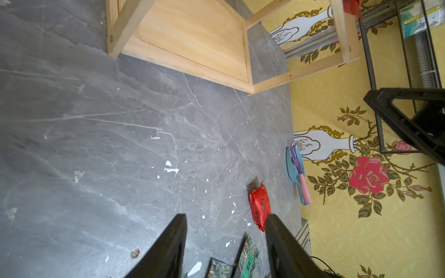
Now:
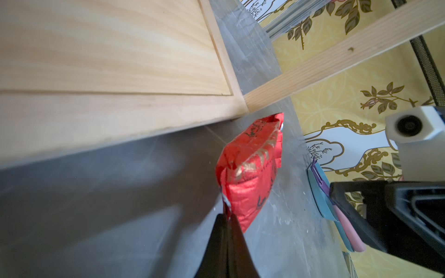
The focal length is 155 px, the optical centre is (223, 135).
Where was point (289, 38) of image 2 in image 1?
[301, 61]
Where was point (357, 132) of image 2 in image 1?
[331, 136]
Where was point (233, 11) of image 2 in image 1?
[261, 40]
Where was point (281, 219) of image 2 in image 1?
[258, 148]
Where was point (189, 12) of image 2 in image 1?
[239, 48]
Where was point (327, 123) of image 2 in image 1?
[313, 126]
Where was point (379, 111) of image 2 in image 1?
[348, 124]
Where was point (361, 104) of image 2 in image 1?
[338, 117]
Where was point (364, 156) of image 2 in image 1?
[332, 153]
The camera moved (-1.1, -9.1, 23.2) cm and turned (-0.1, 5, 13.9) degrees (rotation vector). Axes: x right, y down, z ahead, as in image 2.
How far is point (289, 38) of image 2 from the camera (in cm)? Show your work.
Same point in image 1: (301, 61)
Lens distortion: small, but non-square pixels can throw off triangulation
Estimated depth ≈ 53.6 cm
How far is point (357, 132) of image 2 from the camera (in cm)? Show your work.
Same point in image 1: (331, 136)
Lens distortion: small
With the camera's turn undone = (331, 136) rotated by (0.1, -5, -13.9) degrees = (309, 113)
Shift in x = 309 − 357 = -48 px
Pixels from centre = 309 − 223 = 86 px
Depth = (focal length × move right − pixels from centre × move ahead) ÷ shift = (155 × (-1.1) − 86 × 23.2) ÷ (-48) = (-170.5 − 1995.2) ÷ (-48) = -2165.7 ÷ (-48) = 45.1 cm
